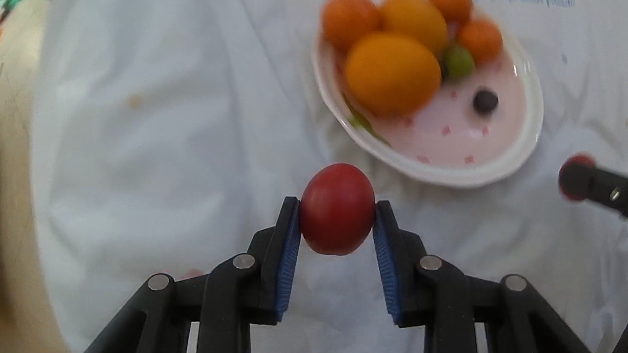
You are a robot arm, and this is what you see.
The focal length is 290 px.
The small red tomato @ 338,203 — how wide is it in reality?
0.030 m.
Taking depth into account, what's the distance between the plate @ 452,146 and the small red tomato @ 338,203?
0.132 m.
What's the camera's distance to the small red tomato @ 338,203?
0.109 m.
